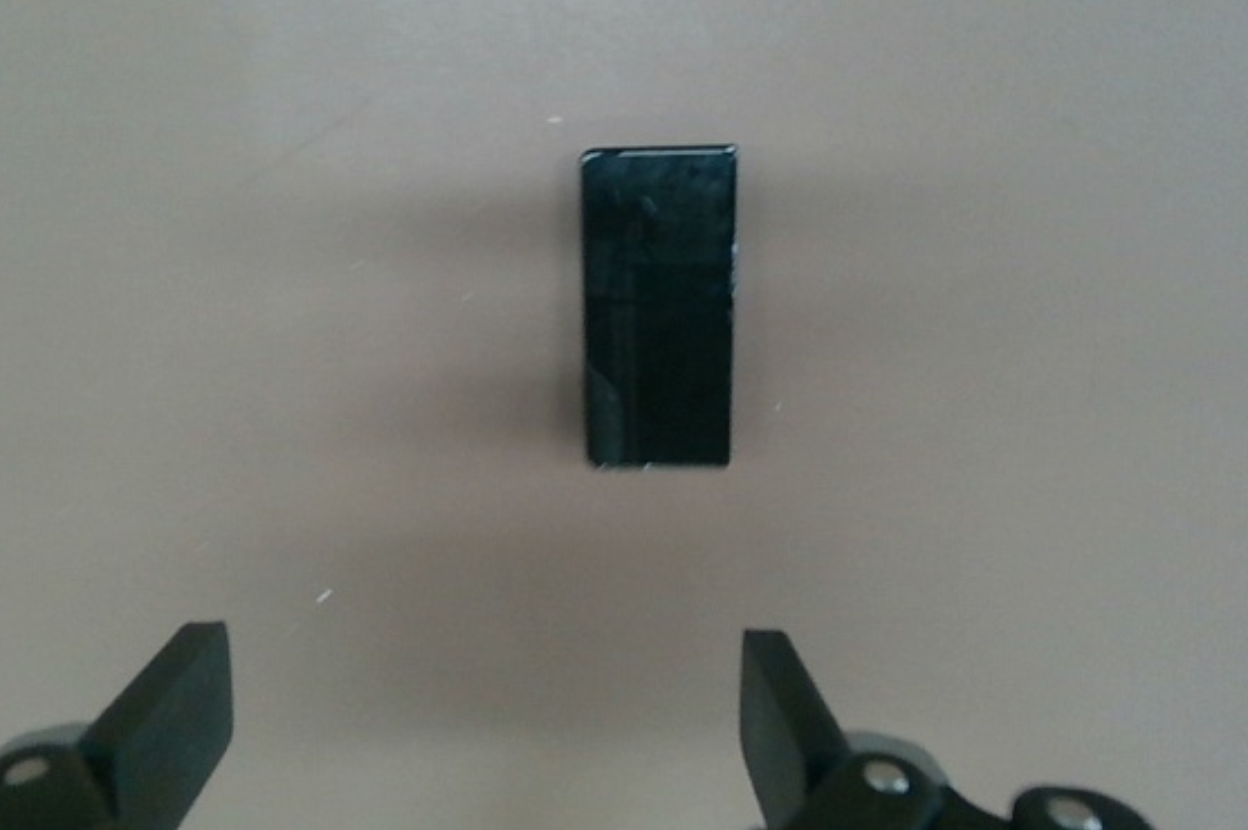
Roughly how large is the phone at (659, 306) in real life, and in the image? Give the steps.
Actual size ≈ 15.2 cm
Edges: (659, 149), (659, 465)
Size in the image = 465 − 149 = 316 px
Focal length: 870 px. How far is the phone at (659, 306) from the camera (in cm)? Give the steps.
Depth = focal length × actual size ÷ size in the image = 870 × 15.2 ÷ 316 = 41.8 cm
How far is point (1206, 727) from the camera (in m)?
0.481
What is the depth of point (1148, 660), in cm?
47.0
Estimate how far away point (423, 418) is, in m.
0.435
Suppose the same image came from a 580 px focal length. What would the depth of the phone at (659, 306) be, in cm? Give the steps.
Depth = focal length × actual size ÷ size in the image = 580 × 15.2 ÷ 316 = 27.9 cm
